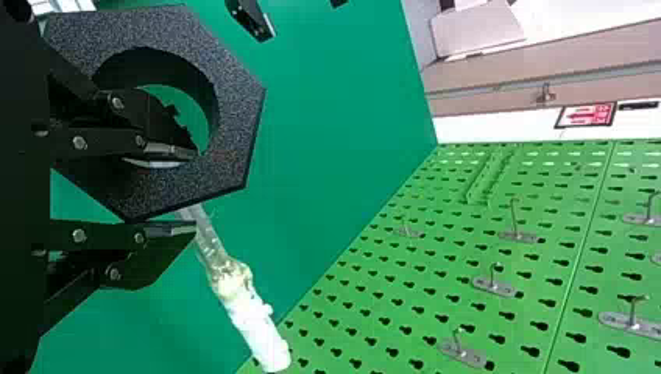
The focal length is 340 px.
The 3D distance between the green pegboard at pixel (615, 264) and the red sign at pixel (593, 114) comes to 92.7 cm.
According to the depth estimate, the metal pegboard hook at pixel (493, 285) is 63.9 cm from the camera.
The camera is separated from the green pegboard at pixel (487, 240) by 74.4 cm.
